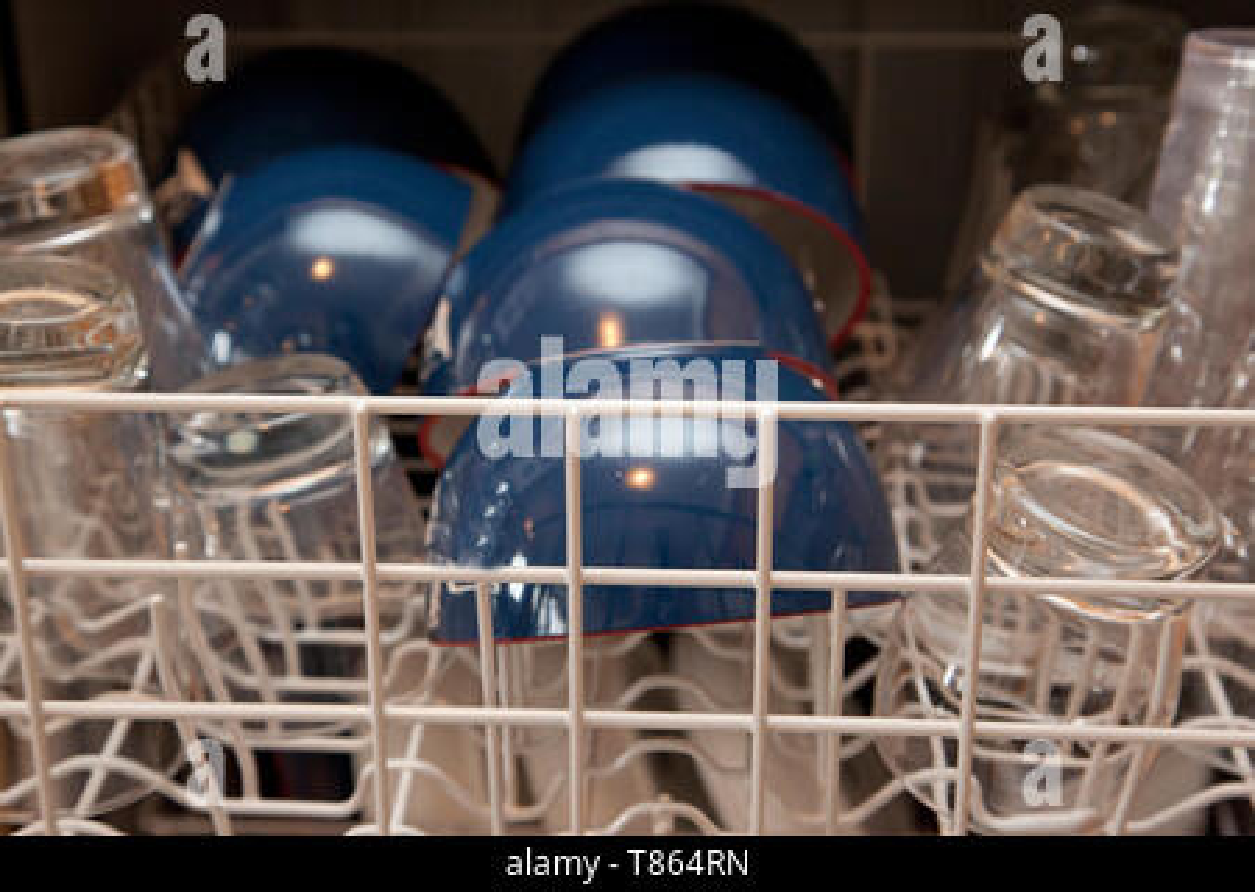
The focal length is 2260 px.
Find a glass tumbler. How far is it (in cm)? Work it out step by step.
Pixel: (1052, 636)
Edge pixels: (974, 829), (1130, 441)
Size in the image = sqrt((1130 - 974)^2 + (829 - 441)^2) = 418 px
Physical size: about 12.4 cm
Depth = focal length * physical size / size in the image = 2260 * 12.4 / 418 = 67.0 cm
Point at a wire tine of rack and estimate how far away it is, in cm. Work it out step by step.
Pixel: (369, 609)
Edge pixels: (358, 402), (386, 832)
Size in the image = sqrt((386 - 358)^2 + (832 - 402)^2) = 431 px
Physical size: about 11.7 cm
Depth = focal length * physical size / size in the image = 2260 * 11.7 / 431 = 61.4 cm
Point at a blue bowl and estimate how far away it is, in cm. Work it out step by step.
Pixel: (653, 505)
Edge pixels: (430, 528), (877, 478)
Size in the image = sqrt((877 - 430)^2 + (528 - 478)^2) = 450 px
Physical size: about 12.7 cm
Depth = focal length * physical size / size in the image = 2260 * 12.7 / 450 = 63.8 cm
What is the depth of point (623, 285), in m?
0.72
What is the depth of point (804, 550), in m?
0.65
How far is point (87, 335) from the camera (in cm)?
65.2
